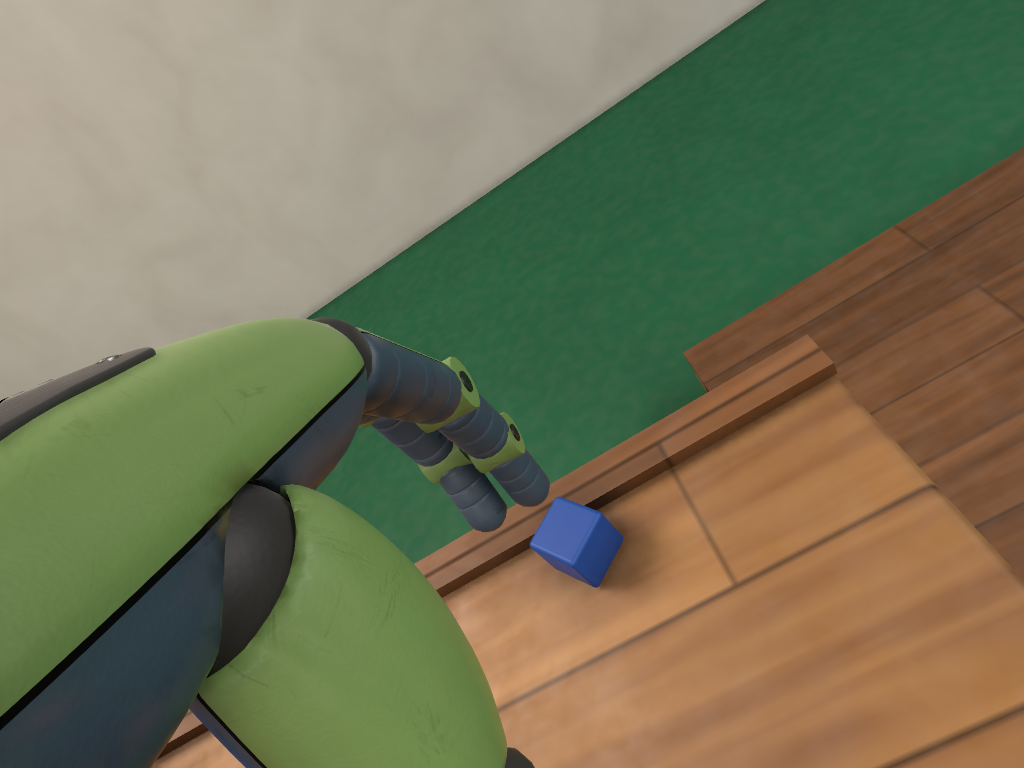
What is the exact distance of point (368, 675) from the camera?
0.078m

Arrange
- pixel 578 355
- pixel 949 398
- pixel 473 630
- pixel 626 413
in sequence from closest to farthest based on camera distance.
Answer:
1. pixel 473 630
2. pixel 949 398
3. pixel 626 413
4. pixel 578 355

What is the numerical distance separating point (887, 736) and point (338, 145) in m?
2.742

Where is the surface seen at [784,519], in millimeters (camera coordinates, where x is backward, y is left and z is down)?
(-521, -207, 103)

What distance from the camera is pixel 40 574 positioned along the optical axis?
55mm

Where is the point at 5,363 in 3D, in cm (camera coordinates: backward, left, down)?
(-298.7, 220.6, -8.9)

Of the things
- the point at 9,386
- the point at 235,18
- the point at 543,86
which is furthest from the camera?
the point at 9,386

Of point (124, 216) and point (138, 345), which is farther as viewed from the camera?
point (138, 345)

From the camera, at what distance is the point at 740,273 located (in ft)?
6.399

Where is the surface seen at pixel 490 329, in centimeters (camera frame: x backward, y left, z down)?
(-240.5, 7.5, -19.1)

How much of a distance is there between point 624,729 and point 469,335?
6.611 feet

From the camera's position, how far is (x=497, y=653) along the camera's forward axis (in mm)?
580

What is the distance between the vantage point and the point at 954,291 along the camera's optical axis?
4.583ft

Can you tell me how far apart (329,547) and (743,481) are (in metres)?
0.524

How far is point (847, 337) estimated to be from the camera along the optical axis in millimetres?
1462

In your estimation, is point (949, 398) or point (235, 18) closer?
point (949, 398)

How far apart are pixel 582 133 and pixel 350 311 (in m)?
1.250

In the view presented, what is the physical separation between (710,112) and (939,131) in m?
0.813

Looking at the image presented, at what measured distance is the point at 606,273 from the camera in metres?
2.257

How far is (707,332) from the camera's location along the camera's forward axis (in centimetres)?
188.5

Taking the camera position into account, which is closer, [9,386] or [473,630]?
[473,630]

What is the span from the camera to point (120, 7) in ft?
7.462
